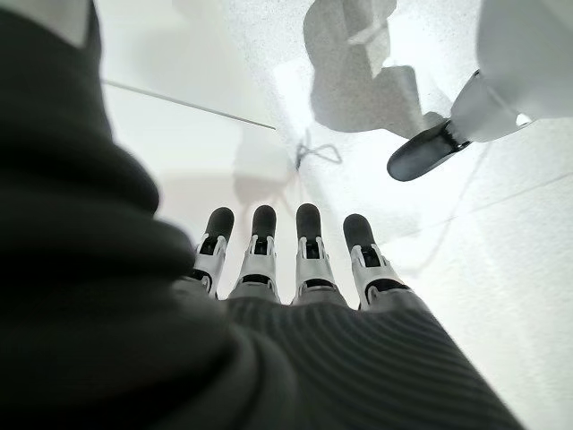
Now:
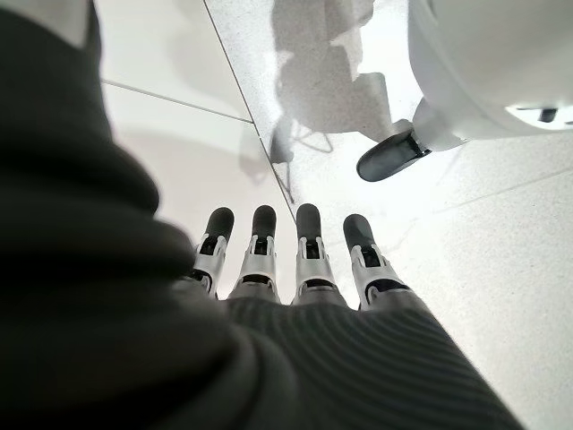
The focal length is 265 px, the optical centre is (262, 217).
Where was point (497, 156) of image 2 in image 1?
[540, 144]
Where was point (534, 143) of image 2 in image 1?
out of view
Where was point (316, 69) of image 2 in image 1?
[337, 69]
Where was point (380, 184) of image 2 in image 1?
[413, 184]
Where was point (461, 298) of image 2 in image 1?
[512, 300]
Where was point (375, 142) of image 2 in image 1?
[405, 139]
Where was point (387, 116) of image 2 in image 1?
[416, 111]
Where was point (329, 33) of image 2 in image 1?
[347, 32]
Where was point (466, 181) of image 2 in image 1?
[508, 173]
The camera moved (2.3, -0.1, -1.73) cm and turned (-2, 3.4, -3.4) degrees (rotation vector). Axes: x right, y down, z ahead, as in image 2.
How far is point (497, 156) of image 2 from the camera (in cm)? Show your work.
Same point in image 1: (540, 144)
Lens distortion: too large to triangulate
Depth by eye ≈ 46.7 cm
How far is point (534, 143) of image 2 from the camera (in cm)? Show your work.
Same point in image 1: out of view, so can't triangulate
Depth by eye ≈ 44.8 cm
